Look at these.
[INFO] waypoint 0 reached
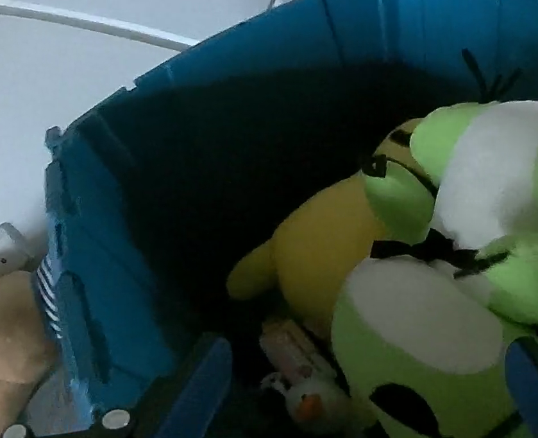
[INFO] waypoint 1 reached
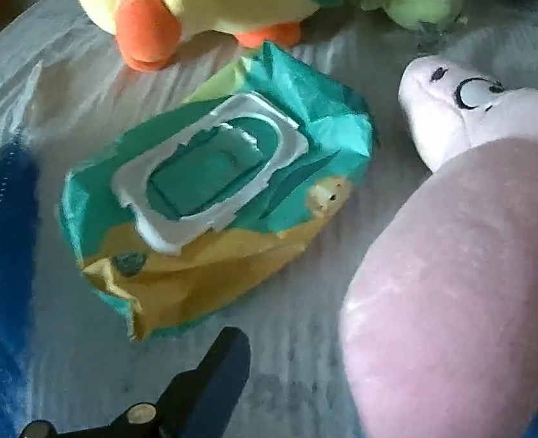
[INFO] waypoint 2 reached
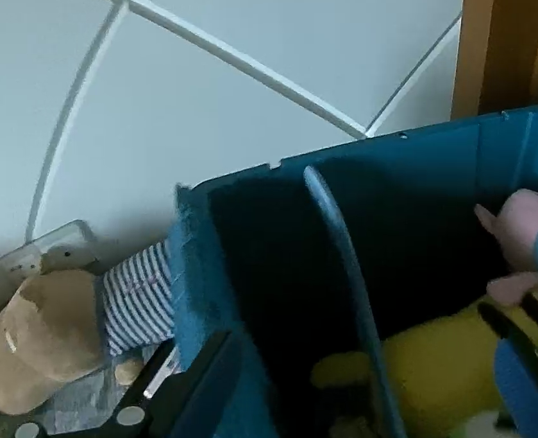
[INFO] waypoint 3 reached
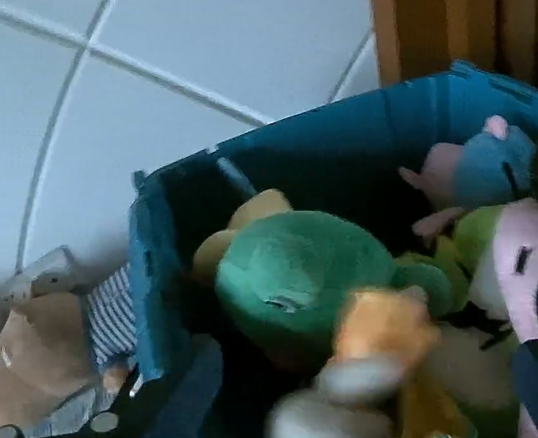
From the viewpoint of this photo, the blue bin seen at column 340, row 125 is 416 millimetres away.
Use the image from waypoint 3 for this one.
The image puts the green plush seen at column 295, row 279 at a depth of 187 millimetres.
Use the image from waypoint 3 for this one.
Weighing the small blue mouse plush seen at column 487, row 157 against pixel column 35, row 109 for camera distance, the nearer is the small blue mouse plush seen at column 487, row 157.
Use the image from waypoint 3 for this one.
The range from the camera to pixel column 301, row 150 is 415 millimetres.
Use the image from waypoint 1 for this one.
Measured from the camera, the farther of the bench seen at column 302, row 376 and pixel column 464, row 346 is the bench seen at column 302, row 376.
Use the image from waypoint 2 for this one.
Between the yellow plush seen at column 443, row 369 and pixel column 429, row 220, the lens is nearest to the yellow plush seen at column 443, row 369.
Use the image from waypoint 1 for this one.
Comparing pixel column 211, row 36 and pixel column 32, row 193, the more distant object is pixel column 211, row 36.
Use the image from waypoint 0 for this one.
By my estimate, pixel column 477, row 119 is 186 millimetres from the camera.
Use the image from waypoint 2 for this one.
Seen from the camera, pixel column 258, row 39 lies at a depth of 455 millimetres.
